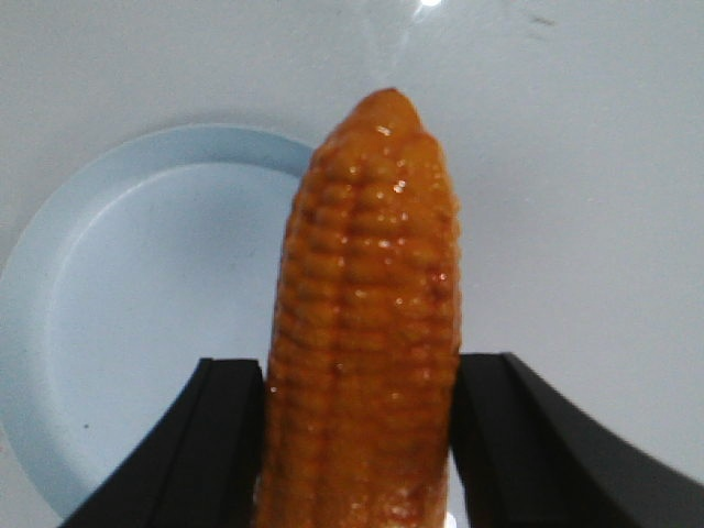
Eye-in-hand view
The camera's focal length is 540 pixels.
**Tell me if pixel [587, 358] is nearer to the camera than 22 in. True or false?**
true

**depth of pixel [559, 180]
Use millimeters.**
approx. 240 mm

